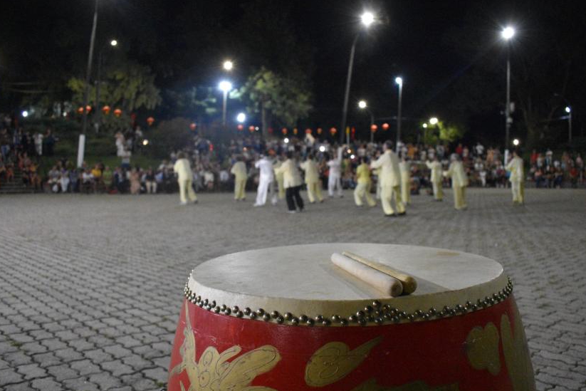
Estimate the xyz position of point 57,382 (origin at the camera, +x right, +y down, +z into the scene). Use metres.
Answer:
(-1.45, 1.14, 3.30)

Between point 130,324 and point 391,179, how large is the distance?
1041 cm

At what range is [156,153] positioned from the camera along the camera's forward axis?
32190 millimetres

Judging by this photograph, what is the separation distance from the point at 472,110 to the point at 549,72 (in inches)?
307

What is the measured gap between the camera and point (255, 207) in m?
17.5

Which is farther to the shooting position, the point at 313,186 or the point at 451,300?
the point at 313,186

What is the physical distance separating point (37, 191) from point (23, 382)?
24126 millimetres

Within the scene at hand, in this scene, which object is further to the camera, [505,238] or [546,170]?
[546,170]

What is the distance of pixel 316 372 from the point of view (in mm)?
1737

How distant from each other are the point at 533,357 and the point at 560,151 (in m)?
43.3

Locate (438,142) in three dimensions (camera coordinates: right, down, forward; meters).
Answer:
(15.51, -5.67, 57.11)

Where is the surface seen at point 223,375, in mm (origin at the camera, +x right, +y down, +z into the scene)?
(-242, 625, 1864)

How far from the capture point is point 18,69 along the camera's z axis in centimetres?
3114

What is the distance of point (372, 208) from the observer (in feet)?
57.0

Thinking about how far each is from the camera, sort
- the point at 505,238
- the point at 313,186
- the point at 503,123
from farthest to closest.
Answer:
the point at 503,123, the point at 313,186, the point at 505,238

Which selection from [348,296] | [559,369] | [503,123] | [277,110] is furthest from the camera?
[503,123]

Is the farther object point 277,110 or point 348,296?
point 277,110

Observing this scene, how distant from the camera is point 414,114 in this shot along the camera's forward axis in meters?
58.8

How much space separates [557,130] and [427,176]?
19.8 m

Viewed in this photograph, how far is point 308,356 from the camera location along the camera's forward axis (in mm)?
1763

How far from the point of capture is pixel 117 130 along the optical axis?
3590 centimetres

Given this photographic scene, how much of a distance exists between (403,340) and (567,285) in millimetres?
4818

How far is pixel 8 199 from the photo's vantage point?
20278mm
